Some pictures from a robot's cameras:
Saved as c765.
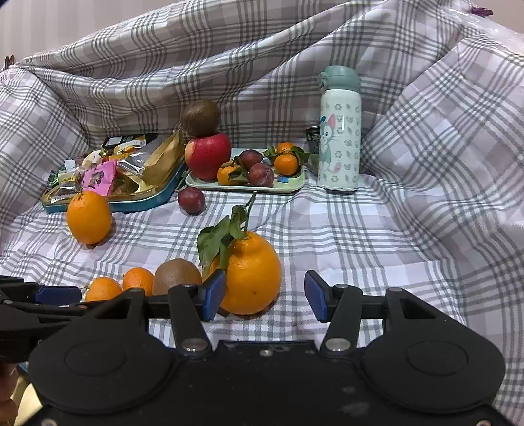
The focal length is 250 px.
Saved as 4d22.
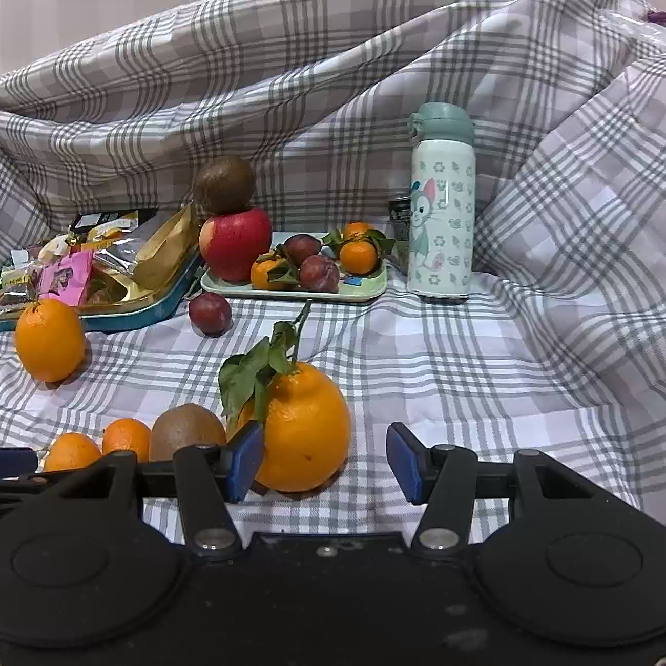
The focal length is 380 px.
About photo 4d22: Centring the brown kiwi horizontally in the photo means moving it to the right.
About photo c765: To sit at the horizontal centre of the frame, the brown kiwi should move right.
